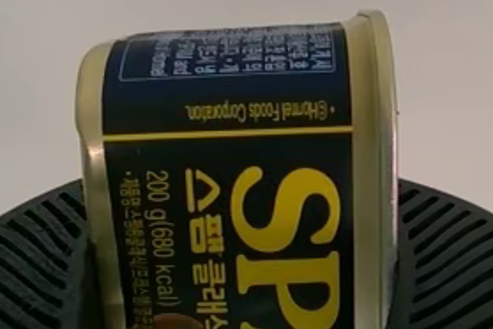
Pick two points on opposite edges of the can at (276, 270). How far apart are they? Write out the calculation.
True span ≈ 4.7 cm
Opposite edges: (101, 287), (393, 259)
Span in the image = √((393 − 101)² + (287 − 259)²) = 293 px
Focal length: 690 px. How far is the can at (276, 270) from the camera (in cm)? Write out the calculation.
Distance = focal length × true span / span in the image = 690 × 4.7 / 293 = 11.1 cm
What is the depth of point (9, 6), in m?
0.329
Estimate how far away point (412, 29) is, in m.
0.389
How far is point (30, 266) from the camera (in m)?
0.105
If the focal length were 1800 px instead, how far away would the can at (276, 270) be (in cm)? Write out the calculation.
Distance = focal length × true span / span in the image = 1800 × 4.7 / 293 = 28.9 cm
